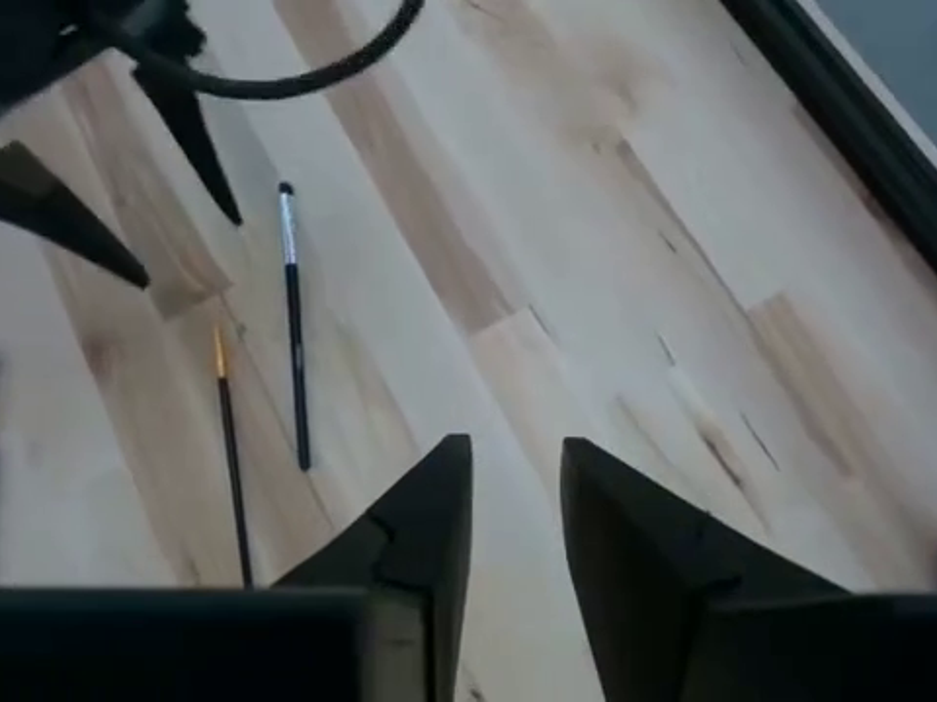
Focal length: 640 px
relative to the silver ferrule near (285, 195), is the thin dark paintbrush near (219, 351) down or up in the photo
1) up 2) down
2) down
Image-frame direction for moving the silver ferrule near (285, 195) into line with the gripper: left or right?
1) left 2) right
2) right
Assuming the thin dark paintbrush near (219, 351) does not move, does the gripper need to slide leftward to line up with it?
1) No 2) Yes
2) Yes
